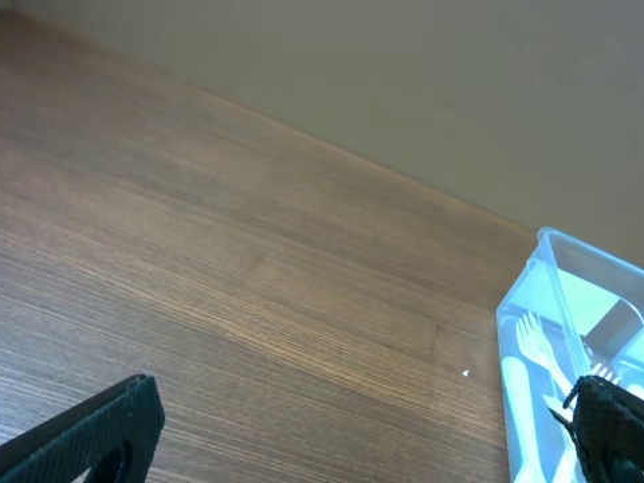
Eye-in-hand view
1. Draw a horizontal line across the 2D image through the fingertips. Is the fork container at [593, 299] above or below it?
above
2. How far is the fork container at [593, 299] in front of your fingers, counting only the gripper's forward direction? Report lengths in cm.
28.2 cm
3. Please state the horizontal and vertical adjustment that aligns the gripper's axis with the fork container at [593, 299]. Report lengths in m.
right by 0.217 m, down by 0.162 m
